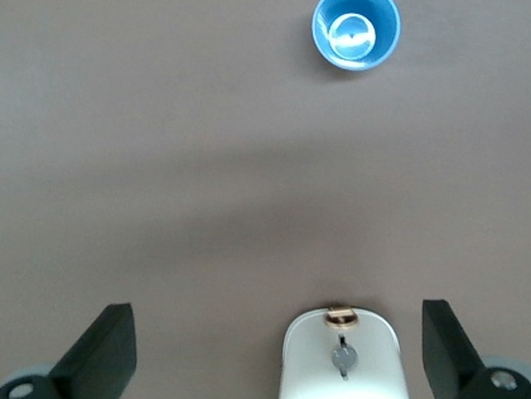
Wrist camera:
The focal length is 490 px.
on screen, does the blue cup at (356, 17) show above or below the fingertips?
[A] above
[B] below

A

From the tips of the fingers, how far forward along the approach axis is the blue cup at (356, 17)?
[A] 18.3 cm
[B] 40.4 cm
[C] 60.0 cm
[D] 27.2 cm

B

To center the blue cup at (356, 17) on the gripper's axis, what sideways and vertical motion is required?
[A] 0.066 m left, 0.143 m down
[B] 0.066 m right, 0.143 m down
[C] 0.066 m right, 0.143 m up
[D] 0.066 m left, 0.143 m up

C

